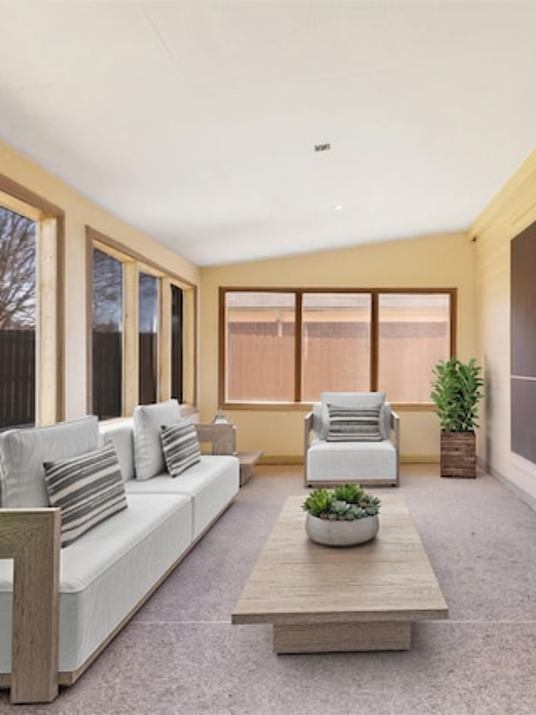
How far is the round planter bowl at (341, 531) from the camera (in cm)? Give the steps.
Endpoints: (305, 531), (378, 531)
Real size: about 36.7 cm
Size in pixels = 378 - 305 = 73 px
Focal length: about 520 px
Distance from the camera = focal length * real size / size in pixels = 520 * 36.7 / 73 = 261.4 cm
